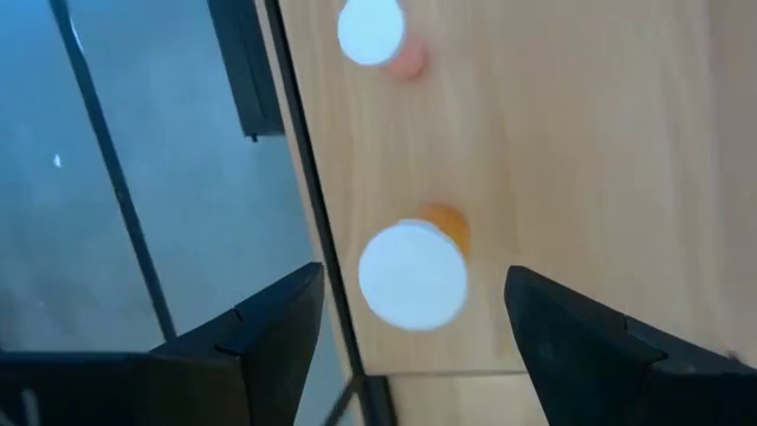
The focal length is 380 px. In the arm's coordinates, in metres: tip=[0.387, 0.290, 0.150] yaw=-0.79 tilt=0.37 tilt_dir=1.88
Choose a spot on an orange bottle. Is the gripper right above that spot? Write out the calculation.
Orange bottle: pixel (416, 271)
Going straight down, the gripper lands at: (442, 248)
Offset right in the image ~ -0.010 m
Offset up in the image ~ -0.010 m
Image right, in the arm's axes = (cos(yaw), sin(yaw)) = (cos(-0.79), sin(-0.79)) = (0.704, -0.710)
Image up, in the arm's axes = (-sin(yaw), cos(yaw)) = (0.710, 0.704)
Move = offset right * image right + offset up * image up = -0.010 * (0.704, -0.710) + (-0.010) * (0.710, 0.704) = (-0.014, 0.000) m
New position = tip + move = (0.387, 0.290) + (-0.014, 0.000) = (0.373, 0.290) m
Distance to move = sqrt((-0.014)**2 + 0.000**2) = 0.014 m
Lined up (within 0.02 m)? 0.014 < 0.02, so yes
